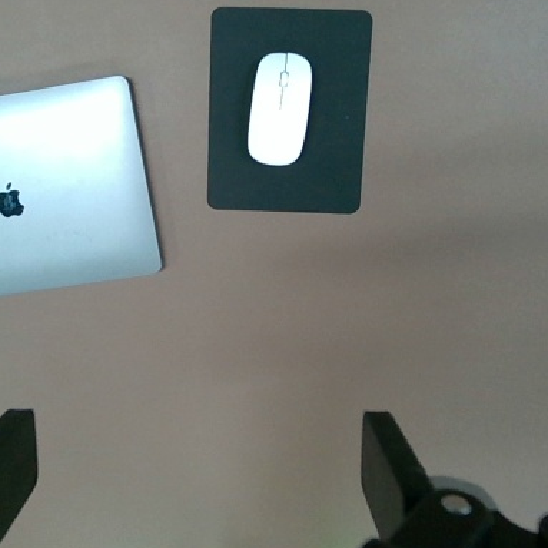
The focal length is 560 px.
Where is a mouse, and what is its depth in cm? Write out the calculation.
Position in the image: (281, 96)
Opposite edges: (274, 165), (285, 51)
Size in pixels = sqrt((285 - 274)^2 + (165 - 51)^2) = 115 px
Actual size: about 11.4 cm
Depth = focal length * actual size / size in pixels = 560 * 11.4 / 115 = 55.5 cm
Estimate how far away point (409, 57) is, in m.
0.570
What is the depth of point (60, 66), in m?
0.577
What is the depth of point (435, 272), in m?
0.614
